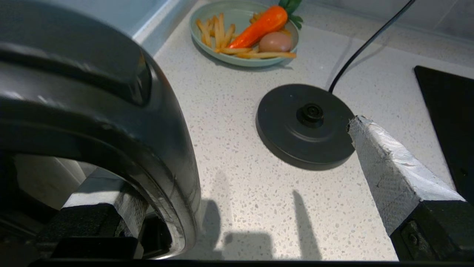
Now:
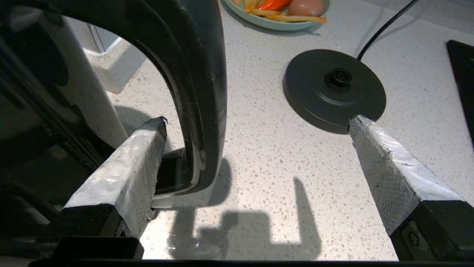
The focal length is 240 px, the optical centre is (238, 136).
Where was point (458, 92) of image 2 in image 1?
[430, 117]
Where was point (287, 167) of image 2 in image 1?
[262, 212]
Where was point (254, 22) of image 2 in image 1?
[225, 60]
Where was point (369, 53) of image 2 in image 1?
[340, 83]
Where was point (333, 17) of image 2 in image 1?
[304, 50]
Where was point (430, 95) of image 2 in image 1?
[403, 122]
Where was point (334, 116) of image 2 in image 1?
[308, 153]
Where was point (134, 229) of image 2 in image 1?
on the gripper
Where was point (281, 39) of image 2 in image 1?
[253, 75]
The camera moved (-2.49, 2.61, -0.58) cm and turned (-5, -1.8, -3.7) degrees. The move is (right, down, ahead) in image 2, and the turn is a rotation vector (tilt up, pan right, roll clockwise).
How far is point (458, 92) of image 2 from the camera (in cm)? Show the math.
In image 1: (430, 117)
Lens distortion: small
Corrected for the turn = (430, 117) rotated by (5, 1.8, 3.7) degrees = (446, 108)
Shift in y = 108 − 92 = 16 px
Pixels from centre = 108 − 136 = -28 px
Depth = (focal length × move down − pixels from centre × move ahead) / shift = (240 × 2.61 − (-28) × (-0.58)) / 16 = (626.4 − 16.24) / 16 = 610.16 / 16 = 38.1 cm
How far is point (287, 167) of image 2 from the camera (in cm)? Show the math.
In image 1: (262, 212)
Lens distortion: small
Corrected for the turn = (262, 212) rotated by (5, 1.8, 3.7) degrees = (265, 191)
Shift in y = 191 − 167 = 24 px
Pixels from centre = 191 − 136 = 55 px
Depth = (focal length × move down − pixels from centre × move ahead) / shift = (240 × 2.61 − 55 × (-0.58)) / 24 = (626.4 − (-31.9)) / 24 = 658.3 / 24 = 27.4 cm
